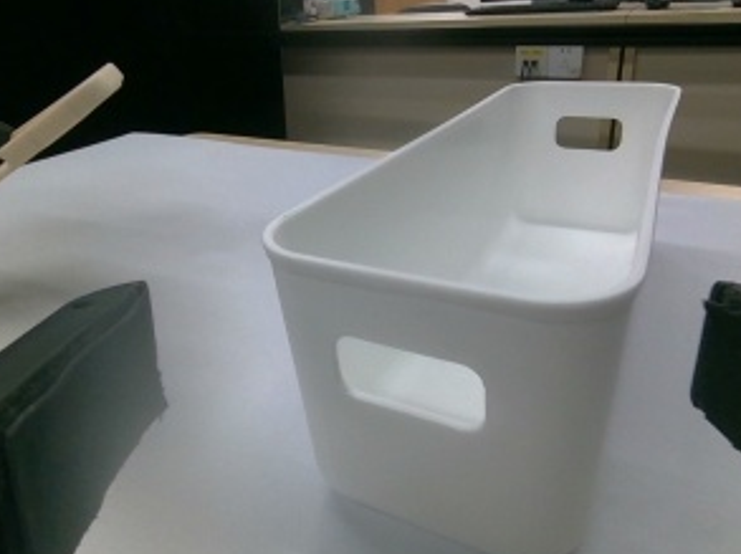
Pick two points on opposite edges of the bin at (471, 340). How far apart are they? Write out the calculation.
Physical span ≈ 8.9 cm
Opposite edges: (263, 246), (625, 332)
Span in pixels = √((625 − 263)² + (332 − 246)²) = 372 px
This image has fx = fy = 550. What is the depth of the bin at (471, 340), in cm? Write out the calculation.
Distance = focal length × physical span ÷ span in pixels = 550 × 8.9 ÷ 372 = 13.2 cm
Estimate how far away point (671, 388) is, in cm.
23.4
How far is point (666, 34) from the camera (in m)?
0.999
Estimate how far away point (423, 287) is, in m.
0.122
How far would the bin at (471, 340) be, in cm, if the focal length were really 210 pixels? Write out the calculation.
Distance = focal length × physical span ÷ span in pixels = 210 × 8.9 ÷ 372 = 5.0 cm
